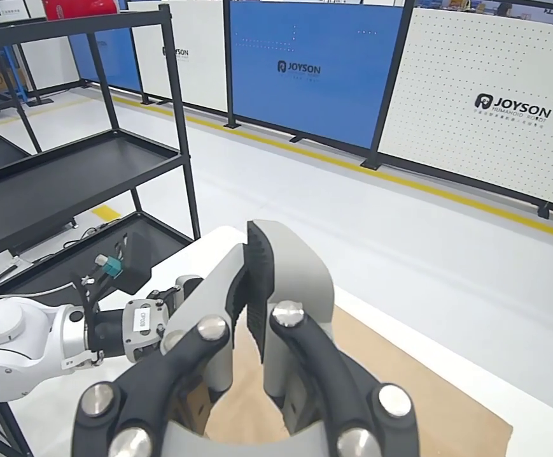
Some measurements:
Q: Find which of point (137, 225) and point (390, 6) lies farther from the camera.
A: point (390, 6)
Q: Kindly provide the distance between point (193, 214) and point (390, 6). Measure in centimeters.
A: approx. 192.0 cm
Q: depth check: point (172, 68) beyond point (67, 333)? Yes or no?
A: yes
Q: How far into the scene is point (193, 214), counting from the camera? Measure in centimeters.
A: approx. 99.8 cm
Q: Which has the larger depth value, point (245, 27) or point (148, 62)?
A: point (148, 62)
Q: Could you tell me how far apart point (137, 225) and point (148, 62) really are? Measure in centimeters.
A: approx. 277.3 cm
